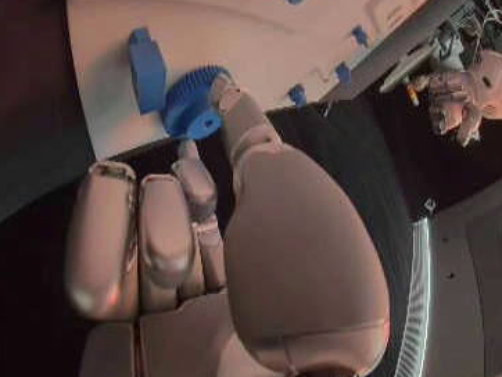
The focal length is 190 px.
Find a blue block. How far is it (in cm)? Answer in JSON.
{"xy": [144, 71], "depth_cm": 6.1}
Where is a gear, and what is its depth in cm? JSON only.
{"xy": [192, 103], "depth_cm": 11.4}
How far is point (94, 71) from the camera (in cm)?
6.8
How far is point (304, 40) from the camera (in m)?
0.140
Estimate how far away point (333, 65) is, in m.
0.224
